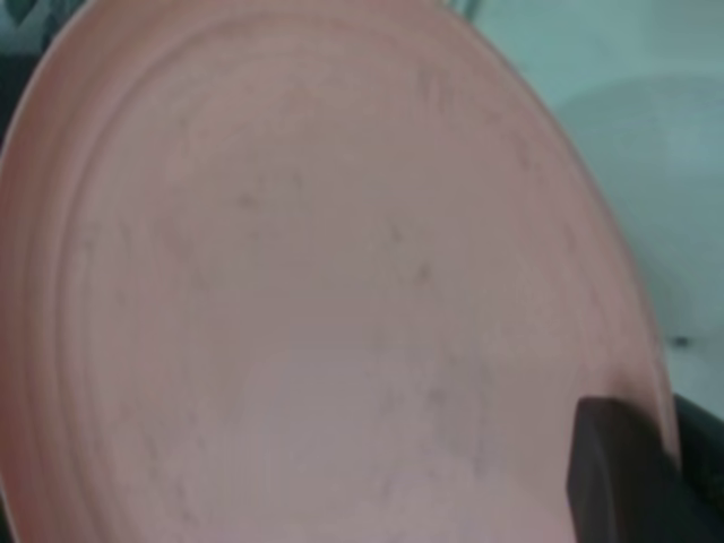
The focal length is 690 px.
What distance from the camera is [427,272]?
145 millimetres

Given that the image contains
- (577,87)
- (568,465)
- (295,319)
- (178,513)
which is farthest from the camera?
(577,87)

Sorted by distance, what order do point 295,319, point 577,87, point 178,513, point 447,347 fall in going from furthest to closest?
point 577,87, point 178,513, point 295,319, point 447,347

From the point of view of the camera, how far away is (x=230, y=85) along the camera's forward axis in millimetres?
168

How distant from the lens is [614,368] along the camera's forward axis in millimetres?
120

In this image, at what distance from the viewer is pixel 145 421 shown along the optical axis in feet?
0.657

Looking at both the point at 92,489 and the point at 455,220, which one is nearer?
the point at 455,220

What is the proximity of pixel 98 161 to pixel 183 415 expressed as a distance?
0.077 meters

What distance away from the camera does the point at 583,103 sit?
0.263m

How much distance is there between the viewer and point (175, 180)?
0.602 feet

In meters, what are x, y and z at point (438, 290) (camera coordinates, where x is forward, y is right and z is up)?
(0.144, 0.017, -0.003)

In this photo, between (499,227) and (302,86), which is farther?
(302,86)

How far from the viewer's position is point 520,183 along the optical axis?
12.7 cm

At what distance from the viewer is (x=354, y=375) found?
0.158 metres

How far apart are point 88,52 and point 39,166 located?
42 mm

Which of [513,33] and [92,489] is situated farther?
[513,33]

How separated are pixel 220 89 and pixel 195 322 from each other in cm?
6.1

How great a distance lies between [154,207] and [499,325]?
103mm

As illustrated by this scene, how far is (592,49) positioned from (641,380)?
185mm

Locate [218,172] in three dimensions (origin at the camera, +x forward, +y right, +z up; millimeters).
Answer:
(174, -35, 27)

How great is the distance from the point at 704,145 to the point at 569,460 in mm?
150

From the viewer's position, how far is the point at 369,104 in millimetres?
146

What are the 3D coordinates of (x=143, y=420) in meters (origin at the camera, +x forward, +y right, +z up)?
(0.201, -0.062, -0.041)
